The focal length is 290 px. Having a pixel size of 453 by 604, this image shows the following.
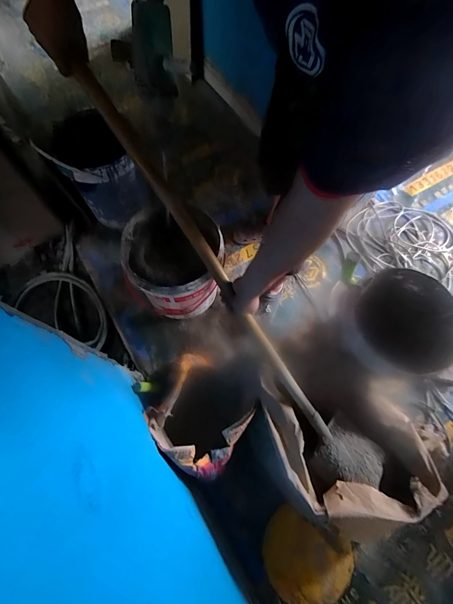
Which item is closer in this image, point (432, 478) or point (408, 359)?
point (432, 478)

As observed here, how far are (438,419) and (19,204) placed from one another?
5.986ft

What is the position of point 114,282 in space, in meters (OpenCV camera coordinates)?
(-0.471, -0.082, 1.217)

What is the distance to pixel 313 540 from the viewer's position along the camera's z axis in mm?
895

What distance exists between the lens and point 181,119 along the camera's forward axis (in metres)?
1.32

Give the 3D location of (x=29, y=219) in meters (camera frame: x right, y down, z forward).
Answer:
(-0.861, -0.360, 1.270)

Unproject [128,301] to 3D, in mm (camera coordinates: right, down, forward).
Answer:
(-387, -2, 1149)

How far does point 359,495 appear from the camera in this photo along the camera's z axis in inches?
28.44

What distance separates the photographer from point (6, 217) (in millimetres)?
1156

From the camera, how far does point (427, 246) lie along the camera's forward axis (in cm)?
129.1

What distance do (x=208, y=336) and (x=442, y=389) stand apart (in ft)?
2.96

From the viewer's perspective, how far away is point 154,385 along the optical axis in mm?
890

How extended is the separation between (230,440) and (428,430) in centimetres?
73.5

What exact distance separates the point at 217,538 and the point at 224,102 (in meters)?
1.71

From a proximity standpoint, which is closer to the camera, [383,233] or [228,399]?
[228,399]

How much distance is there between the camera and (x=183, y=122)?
4.346 ft

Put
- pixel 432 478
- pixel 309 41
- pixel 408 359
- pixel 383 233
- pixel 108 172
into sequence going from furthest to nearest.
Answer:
pixel 383 233 → pixel 108 172 → pixel 408 359 → pixel 432 478 → pixel 309 41

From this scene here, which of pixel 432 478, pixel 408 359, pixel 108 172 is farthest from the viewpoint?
pixel 108 172

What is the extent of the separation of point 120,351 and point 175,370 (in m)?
0.34

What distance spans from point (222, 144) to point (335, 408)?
1.28 metres

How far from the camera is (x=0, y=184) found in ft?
3.56

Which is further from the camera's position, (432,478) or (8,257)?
(8,257)

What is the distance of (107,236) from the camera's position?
128.2 cm
